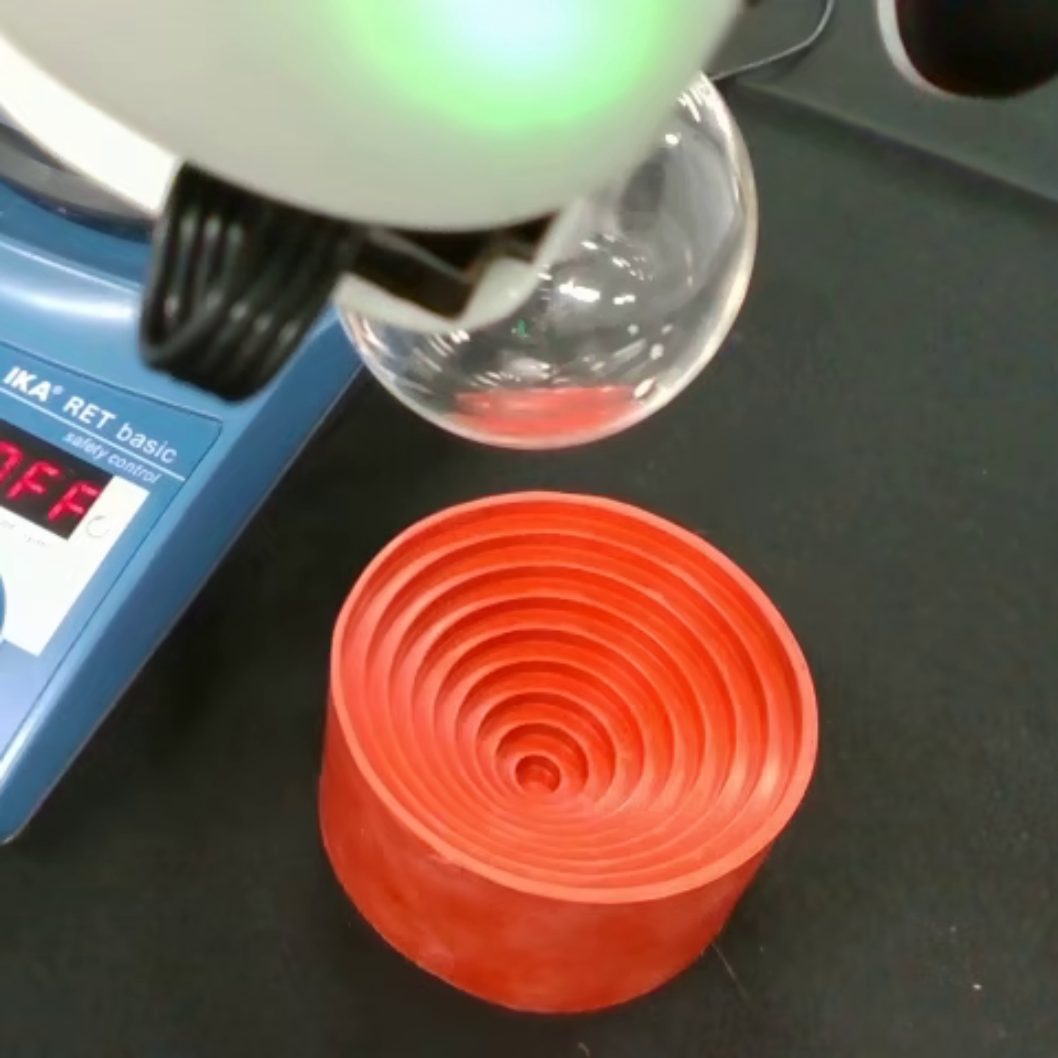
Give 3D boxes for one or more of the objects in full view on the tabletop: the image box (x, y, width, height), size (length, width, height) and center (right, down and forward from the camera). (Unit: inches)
1. red round flask stand: [322, 494, 496, 520], [3.7, 3.6, 1.8], [0.2, 1.8, 11.0] in

